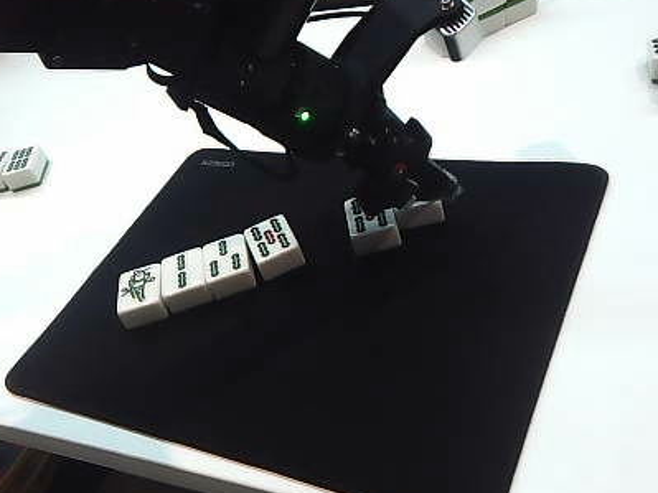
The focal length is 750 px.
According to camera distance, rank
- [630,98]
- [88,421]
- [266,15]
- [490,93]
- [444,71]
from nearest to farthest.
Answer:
1. [266,15]
2. [88,421]
3. [630,98]
4. [490,93]
5. [444,71]

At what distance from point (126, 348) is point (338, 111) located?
8.89 inches

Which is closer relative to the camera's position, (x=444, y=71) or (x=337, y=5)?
(x=444, y=71)

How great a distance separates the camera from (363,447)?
1.356 ft

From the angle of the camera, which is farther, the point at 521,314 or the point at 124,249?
the point at 124,249

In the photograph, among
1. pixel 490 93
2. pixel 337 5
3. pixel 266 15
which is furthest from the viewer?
pixel 337 5

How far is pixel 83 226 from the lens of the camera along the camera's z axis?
65.4 centimetres

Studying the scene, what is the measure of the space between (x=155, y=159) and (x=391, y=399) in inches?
15.05

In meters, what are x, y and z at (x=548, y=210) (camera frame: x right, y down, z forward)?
(0.146, -0.024, 0.516)

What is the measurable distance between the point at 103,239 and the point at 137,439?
0.743 feet

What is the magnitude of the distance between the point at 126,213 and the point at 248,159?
0.12 m

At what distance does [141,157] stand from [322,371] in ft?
1.16

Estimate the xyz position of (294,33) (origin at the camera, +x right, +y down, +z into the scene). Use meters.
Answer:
(-0.019, -0.116, 0.414)

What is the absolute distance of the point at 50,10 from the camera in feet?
1.16

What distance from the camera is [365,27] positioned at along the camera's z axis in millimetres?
460

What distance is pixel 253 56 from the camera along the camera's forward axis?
16.14 inches

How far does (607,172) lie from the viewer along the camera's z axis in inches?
20.96

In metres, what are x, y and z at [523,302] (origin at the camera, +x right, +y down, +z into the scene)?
(0.117, 0.034, 0.462)

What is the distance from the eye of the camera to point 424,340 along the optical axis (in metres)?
0.46

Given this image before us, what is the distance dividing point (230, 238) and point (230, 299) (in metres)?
0.05

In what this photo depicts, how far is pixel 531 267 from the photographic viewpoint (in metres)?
0.48

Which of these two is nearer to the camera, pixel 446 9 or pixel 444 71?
pixel 446 9

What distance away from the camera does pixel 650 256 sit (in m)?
0.47
